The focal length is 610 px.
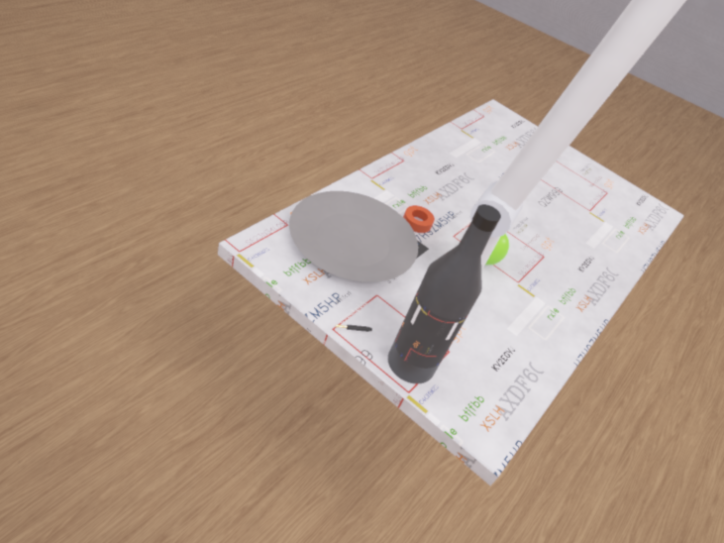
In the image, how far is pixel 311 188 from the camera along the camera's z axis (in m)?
2.154

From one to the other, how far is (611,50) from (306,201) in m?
0.567

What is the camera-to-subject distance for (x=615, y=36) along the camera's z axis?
27.37 inches

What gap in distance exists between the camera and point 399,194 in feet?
3.961

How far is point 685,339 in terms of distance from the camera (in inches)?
82.25

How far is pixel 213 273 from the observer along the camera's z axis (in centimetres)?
176.2

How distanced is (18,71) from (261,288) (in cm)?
179.6

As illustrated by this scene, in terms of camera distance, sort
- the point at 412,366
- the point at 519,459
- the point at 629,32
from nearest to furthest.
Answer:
1. the point at 629,32
2. the point at 412,366
3. the point at 519,459

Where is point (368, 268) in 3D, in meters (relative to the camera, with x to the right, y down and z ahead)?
(0.012, -0.006, 1.027)

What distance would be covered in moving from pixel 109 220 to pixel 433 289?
4.415 feet

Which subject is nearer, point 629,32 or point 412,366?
point 629,32

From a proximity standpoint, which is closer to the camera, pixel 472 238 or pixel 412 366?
pixel 472 238

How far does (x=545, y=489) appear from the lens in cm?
153.3

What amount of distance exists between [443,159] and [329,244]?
0.426 metres

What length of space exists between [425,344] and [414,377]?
0.245 feet

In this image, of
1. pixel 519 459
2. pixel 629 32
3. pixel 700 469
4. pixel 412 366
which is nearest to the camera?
pixel 629 32

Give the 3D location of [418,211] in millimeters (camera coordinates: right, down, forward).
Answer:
(108, -114, 1159)

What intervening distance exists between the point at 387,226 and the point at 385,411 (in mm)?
645

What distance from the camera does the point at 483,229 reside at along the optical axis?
70.8cm

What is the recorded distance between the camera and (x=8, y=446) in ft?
4.216

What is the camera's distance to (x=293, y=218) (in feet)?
3.454

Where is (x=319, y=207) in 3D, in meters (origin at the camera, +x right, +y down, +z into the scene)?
(-0.077, -0.115, 1.100)

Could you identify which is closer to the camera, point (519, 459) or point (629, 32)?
point (629, 32)
